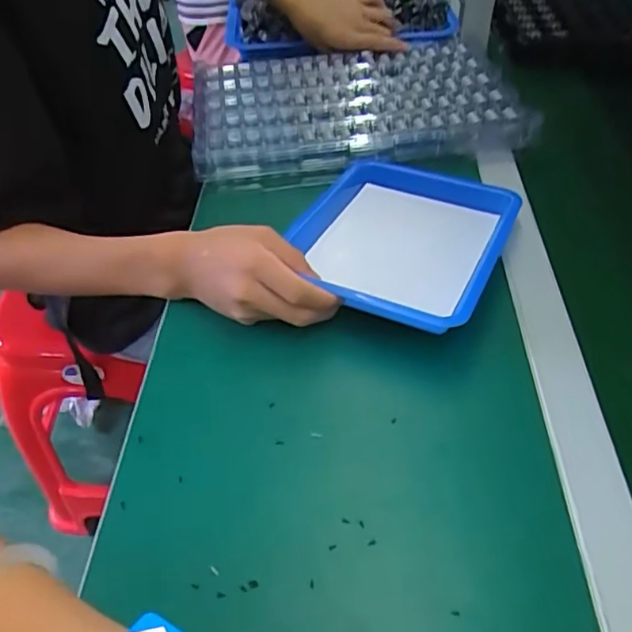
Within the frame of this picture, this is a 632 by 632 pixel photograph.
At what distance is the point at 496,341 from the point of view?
455 millimetres

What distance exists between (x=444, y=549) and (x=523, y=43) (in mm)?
727

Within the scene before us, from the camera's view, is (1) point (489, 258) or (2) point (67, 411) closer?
(1) point (489, 258)

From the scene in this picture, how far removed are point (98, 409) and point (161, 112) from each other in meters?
0.854

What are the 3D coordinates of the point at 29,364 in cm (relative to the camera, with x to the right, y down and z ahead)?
(-39.9, 6.8, 82.1)

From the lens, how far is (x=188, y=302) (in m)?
0.505

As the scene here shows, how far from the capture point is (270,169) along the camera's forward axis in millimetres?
611

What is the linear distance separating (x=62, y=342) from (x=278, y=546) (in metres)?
0.539

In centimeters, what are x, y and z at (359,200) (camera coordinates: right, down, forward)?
(4.3, -11.5, 58.7)

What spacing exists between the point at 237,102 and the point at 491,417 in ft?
1.575

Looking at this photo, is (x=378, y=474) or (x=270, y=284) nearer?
(x=378, y=474)

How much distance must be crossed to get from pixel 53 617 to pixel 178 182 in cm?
60.9

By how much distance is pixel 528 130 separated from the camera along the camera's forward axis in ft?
2.070

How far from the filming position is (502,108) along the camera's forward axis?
0.642 m

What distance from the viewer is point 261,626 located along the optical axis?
336mm

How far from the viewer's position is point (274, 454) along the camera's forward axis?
1.340 feet

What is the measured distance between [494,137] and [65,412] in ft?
3.280

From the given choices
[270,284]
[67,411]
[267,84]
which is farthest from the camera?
[67,411]

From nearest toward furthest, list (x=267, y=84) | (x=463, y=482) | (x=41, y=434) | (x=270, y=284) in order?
(x=463, y=482), (x=270, y=284), (x=267, y=84), (x=41, y=434)

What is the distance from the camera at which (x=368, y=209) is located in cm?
57.9

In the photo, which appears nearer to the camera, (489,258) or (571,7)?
(489,258)

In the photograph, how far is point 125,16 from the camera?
52.8 centimetres

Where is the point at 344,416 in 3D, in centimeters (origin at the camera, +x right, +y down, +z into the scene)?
(2.0, 7.3, 42.3)
